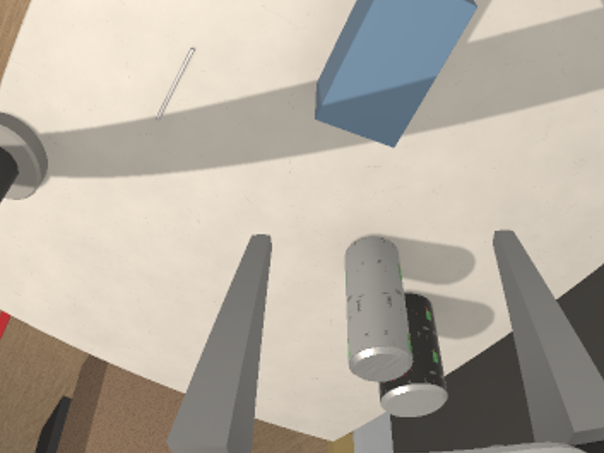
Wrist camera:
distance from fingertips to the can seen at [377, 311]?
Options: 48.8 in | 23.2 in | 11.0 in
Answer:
11.0 in
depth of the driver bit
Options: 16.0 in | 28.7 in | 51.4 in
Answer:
16.0 in
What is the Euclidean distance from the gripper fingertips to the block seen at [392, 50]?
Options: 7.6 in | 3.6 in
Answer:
7.6 in
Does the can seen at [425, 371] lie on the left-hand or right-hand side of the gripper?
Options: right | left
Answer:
right
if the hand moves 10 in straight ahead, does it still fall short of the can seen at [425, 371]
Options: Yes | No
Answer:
No
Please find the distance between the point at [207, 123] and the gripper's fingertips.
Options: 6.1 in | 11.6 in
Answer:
11.6 in
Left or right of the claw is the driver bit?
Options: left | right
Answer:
left
